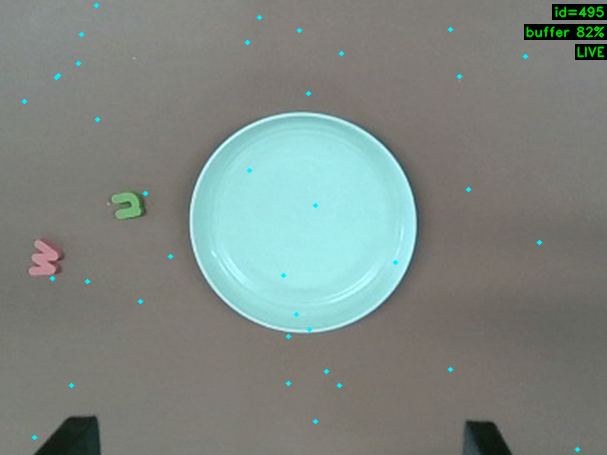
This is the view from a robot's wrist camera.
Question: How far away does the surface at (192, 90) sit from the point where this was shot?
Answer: 544 mm

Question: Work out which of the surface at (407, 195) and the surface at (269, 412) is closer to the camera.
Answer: the surface at (407, 195)

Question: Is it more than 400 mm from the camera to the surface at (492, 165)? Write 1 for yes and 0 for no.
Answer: 1

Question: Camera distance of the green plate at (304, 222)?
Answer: 560 mm

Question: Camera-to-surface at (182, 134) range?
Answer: 554 mm

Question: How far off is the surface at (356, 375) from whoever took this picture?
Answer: 599 mm

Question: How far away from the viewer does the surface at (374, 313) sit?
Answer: 583 mm

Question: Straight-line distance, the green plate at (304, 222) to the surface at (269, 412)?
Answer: 198 mm

